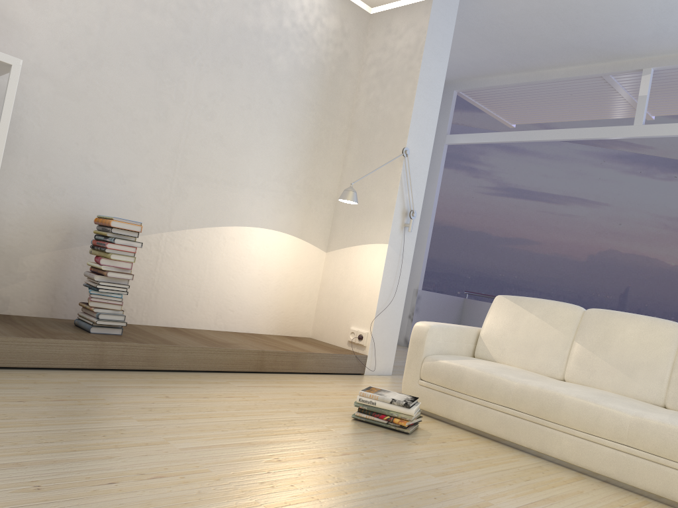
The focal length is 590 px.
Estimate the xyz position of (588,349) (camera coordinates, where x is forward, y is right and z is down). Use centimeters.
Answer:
(358, 152, 58)

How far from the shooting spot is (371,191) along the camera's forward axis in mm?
5046

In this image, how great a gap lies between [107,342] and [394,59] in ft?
11.0

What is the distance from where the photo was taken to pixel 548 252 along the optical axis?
10919 mm

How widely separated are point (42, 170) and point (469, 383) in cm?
288

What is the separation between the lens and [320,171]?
5.17 m

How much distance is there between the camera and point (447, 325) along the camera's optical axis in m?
3.89

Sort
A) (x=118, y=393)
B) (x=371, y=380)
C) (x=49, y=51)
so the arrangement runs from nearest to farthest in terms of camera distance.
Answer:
1. (x=118, y=393)
2. (x=49, y=51)
3. (x=371, y=380)

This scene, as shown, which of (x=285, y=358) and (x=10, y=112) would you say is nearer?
(x=10, y=112)

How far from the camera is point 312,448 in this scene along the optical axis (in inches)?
100

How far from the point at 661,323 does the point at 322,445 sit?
2.16m

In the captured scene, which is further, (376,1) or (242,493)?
(376,1)

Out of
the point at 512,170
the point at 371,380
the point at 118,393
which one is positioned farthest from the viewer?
the point at 512,170

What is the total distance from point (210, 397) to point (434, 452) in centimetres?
119

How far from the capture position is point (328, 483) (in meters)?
2.15

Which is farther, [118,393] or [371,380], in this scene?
[371,380]

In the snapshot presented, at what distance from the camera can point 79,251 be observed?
3790mm

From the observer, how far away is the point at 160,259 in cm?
419

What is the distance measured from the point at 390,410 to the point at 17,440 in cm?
179

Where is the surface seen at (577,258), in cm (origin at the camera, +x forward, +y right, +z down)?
(1087, 441, 8)

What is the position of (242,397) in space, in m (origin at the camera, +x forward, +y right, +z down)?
(3.24, -0.54, 0.79)

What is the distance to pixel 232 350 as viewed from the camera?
3841 mm

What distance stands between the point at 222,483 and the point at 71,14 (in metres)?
3.05
